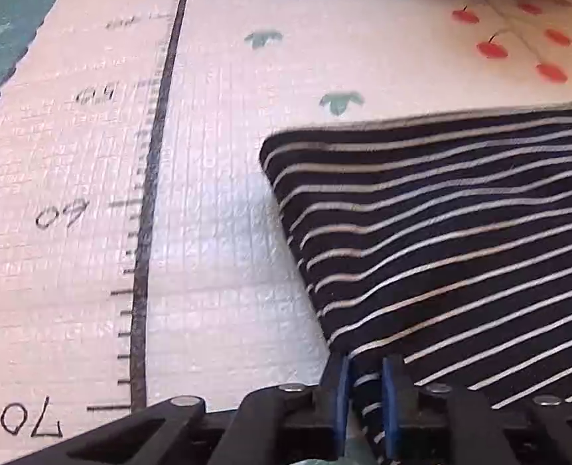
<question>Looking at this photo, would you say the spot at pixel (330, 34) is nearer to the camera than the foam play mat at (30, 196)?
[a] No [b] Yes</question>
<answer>a</answer>
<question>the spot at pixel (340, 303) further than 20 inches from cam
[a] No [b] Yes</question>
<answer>a</answer>
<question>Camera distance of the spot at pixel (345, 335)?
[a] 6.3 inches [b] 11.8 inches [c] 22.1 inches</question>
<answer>a</answer>
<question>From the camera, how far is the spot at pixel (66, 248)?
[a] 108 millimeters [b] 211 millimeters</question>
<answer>b</answer>
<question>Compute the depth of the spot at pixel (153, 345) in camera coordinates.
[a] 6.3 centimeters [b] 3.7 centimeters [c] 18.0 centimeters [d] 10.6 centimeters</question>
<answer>c</answer>
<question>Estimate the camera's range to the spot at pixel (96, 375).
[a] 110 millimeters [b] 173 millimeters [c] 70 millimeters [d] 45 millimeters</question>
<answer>b</answer>
